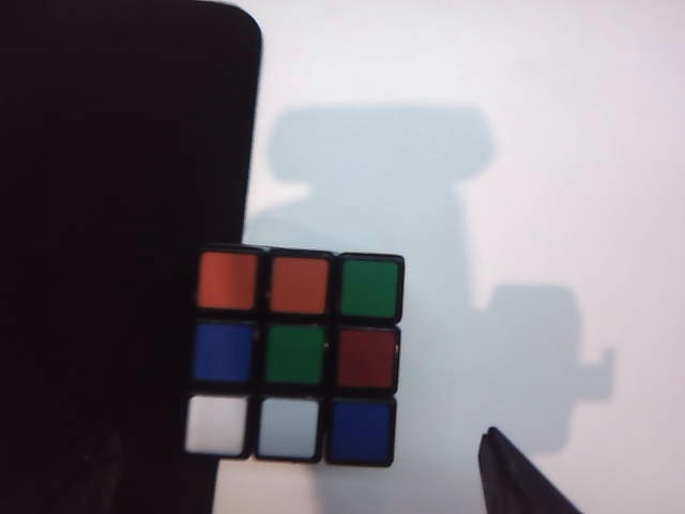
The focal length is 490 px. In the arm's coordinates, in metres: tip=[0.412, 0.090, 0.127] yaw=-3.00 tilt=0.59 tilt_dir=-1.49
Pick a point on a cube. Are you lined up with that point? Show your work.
Cube: pixel (289, 436)
Where the gripper would land: (310, 401)
Offset right in the image ≈ -0.005 m
Offset up in the image ≈ -0.008 m
Image right, in the arm's axes = (cos(yaw), sin(yaw)) = (cos(-3.00), sin(-3.00)) = (-0.990, -0.141)
Image up, in the arm's axes = (-sin(yaw), cos(yaw)) = (0.141, -0.990)
Move = offset right × image right + offset up × image up = -0.005 × (-0.990, -0.141) + (-0.008) × (0.141, -0.990) = (0.004, 0.009) m
Target = tip + move = (0.412, 0.090) + (0.004, 0.009) = (0.416, 0.099) m
Distance to move = √(0.004² + 0.009²) = 0.010 m
Lined up (within 0.02 m)? 0.010 < 0.02, so yes
